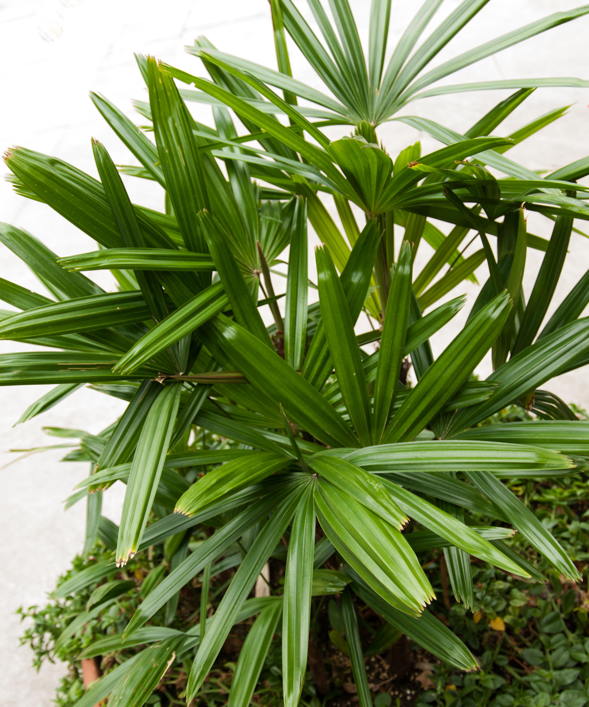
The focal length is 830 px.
Does the green leaflet at 455,457 or the thin green stalk at 270,290 sit farther from the camera?
=> the thin green stalk
Does the spot at 538,497 or the spot at 242,391 sit farther from the camera?
=> the spot at 538,497
Does the spot at 379,535 or the spot at 531,601 sit farther from the camera?
=> the spot at 531,601
How far apart, point to point, are the thin green stalk at 270,290 and the spot at 242,391, in cm? Roughly is fine. Say it as you would aloud.
=> twenty-one centimetres
Between the green leaflet at 455,457 and the spot at 538,497, how far is it, in cm? Roughly is fine. Say it as you would aloud.
=> seventy-one centimetres
